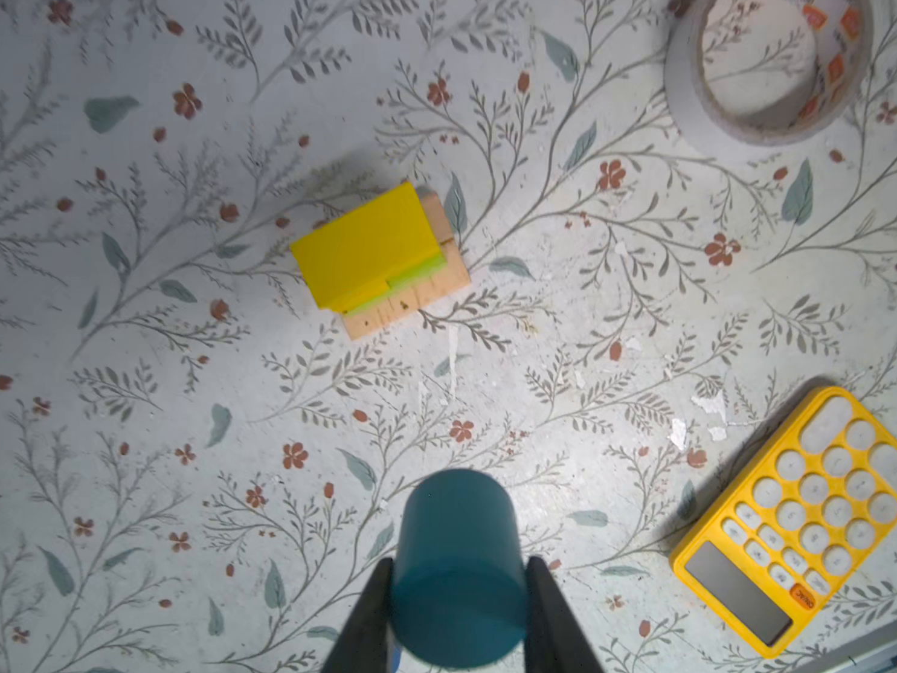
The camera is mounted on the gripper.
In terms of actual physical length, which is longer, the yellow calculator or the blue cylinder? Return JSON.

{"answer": "yellow calculator"}

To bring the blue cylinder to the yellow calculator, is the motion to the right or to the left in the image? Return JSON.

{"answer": "right"}

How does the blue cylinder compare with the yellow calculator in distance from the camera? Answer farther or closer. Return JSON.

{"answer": "closer"}

